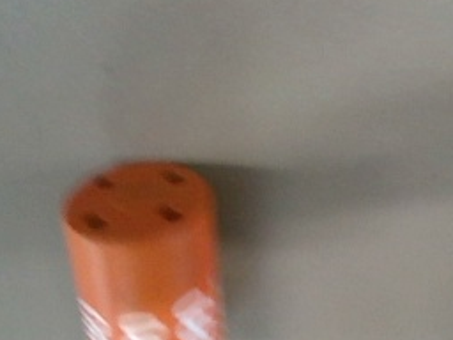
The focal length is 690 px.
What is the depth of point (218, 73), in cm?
20.8
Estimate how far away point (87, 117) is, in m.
0.220
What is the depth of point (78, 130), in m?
0.223
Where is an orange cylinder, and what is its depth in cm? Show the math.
Pixel: (140, 222)
Opposite edges: (79, 300), (221, 290)
Apparent size = sqrt((221 - 79)^2 + (300 - 290)^2) = 142 px
Actual size ≈ 4.4 cm
Distance from the camera = focal length * actual size / apparent size = 690 * 4.4 / 142 = 21.4 cm
